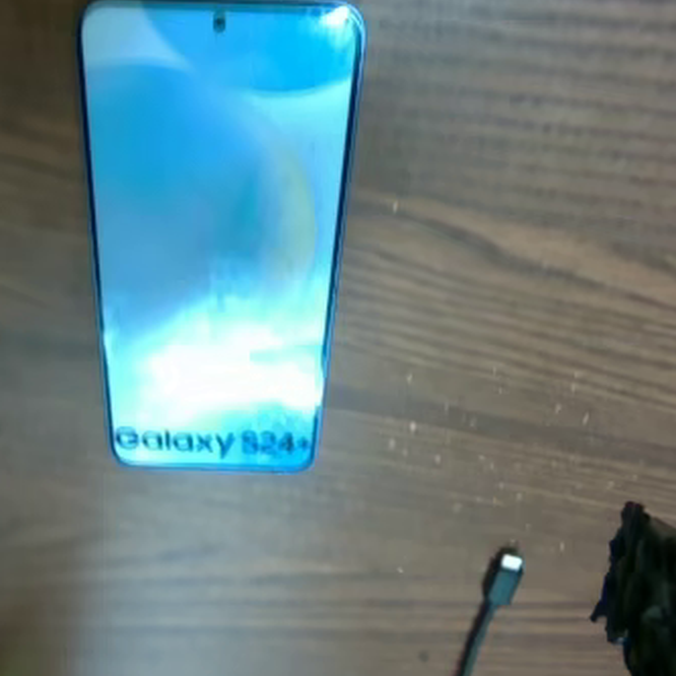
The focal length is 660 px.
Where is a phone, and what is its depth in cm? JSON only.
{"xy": [220, 78], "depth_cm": 17.4}
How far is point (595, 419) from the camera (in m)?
0.24
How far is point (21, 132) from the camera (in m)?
0.19
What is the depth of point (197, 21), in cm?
16.7
